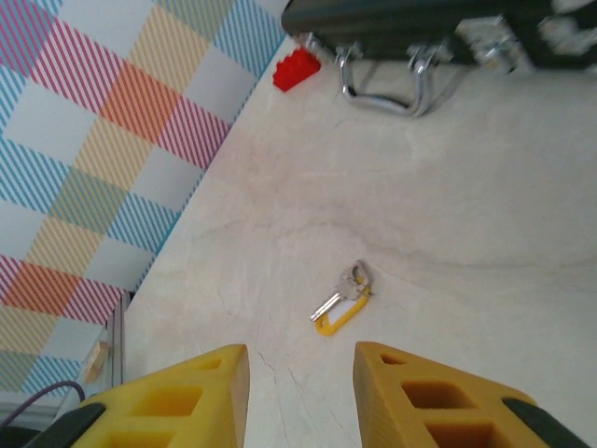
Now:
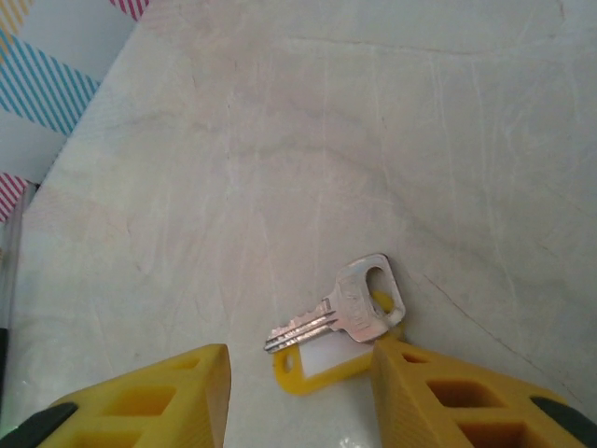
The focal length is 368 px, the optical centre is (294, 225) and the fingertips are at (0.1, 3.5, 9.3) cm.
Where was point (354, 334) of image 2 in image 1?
[350, 297]
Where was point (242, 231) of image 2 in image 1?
[292, 272]
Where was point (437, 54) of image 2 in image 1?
[370, 172]
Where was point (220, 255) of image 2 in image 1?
[281, 288]
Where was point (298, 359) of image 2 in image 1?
[326, 319]
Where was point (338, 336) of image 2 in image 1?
[343, 300]
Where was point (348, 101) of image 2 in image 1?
[336, 198]
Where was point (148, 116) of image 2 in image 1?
[223, 225]
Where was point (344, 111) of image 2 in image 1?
[335, 203]
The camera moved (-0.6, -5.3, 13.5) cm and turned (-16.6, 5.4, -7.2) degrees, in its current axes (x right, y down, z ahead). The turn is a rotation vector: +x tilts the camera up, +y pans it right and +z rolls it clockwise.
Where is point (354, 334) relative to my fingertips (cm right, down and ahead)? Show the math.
Same point in image 1: (350, 297)
Lens distortion: small
With the camera's turn undone = (350, 297) rotated by (16.6, -5.4, 7.2) degrees = (312, 194)
Parallax in y = 194 - 334 = -140 px
Pixels from centre = 194 - 225 = -31 px
Depth = (focal length * move down - pixels from centre * move ahead) / parallax = (368 * (-5.3) - (-31) * 13.5) / (-140) = (-1950.4 - (-418.5)) / (-140) = -1531.9 / (-140) = 10.9 cm
Right of the camera = (x - centre x) * depth / focal length = (354 - 294) * 10.9 / 368 = 1.8 cm
Down from the camera = (y - centre y) * depth / focal length = (334 - 225) * 10.9 / 368 = 3.2 cm
Offset = (right, down, depth) - fingertips = (1.8, 3.2, 10.9) - (0.1, 3.5, 9.3) = (1.7, -0.3, 1.6) cm
Between the fingers? no
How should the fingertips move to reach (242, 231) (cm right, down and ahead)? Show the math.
Same point in image 1: (292, 272)
Lens distortion: small
With the camera's turn undone = (292, 272) rotated by (16.6, -5.4, 7.2) degrees = (258, 162)
Parallax in y = 162 - 231 = -69 px
Pixels from centre = 162 - 225 = -63 px
Depth = (focal length * move down - pixels from centre * move ahead) / parallax = (368 * (-5.3) - (-63) * 13.5) / (-69) = (-1950.4 - (-850.5)) / (-69) = -1099.9 / (-69) = 15.9 cm
Right of the camera = (x - centre x) * depth / focal length = (242 - 294) * 15.9 / 368 = -2.2 cm
Down from the camera = (y - centre y) * depth / focal length = (231 - 225) * 15.9 / 368 = 0.3 cm
Offset = (right, down, depth) - fingertips = (-2.2, 0.3, 15.9) - (0.1, 3.5, 9.3) = (-2.3, -3.2, 6.6) cm
Between the fingers? no
